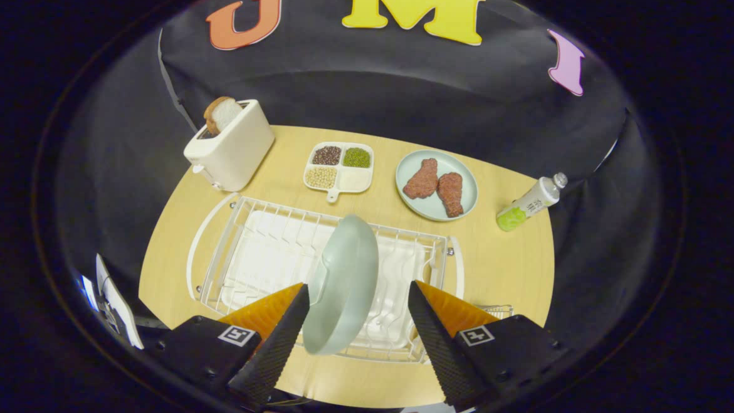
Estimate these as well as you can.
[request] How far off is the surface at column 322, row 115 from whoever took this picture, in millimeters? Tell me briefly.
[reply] I'd estimate 601 mm.
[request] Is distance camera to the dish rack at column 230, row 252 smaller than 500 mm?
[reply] Yep
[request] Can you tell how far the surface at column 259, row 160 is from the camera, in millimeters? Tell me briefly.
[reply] Roughly 467 mm.
